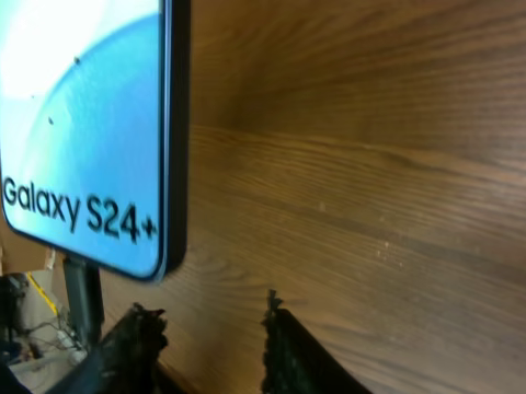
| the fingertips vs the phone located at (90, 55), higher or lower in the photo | lower |
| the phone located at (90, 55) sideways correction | left by 1 inch |
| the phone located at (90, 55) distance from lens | 3 inches |
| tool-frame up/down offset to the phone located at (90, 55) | up by 3 inches |
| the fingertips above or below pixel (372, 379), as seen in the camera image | above |
